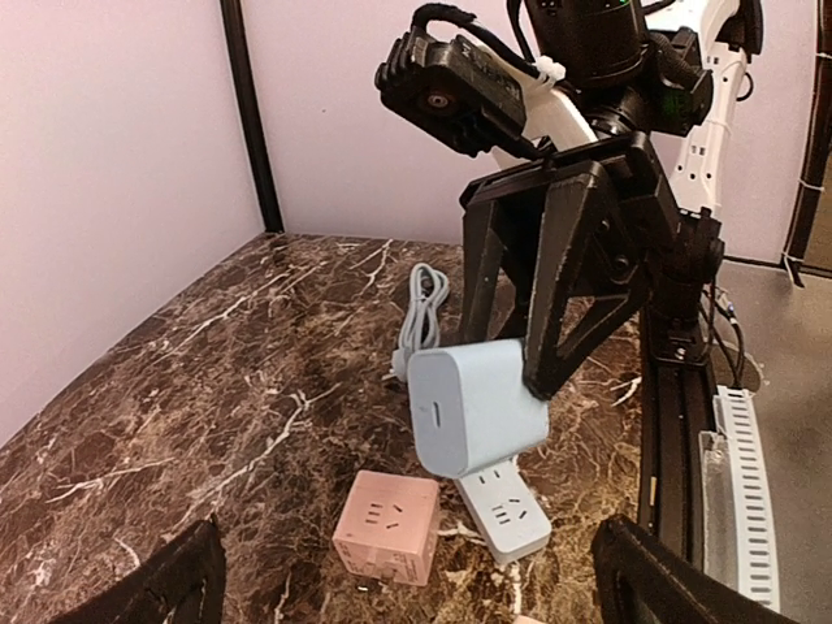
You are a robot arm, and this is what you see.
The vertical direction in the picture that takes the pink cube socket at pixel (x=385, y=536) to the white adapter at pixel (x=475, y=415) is up.
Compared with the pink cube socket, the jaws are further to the right in the image.
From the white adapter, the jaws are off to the left as seen in the photo.
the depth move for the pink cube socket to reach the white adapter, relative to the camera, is closer
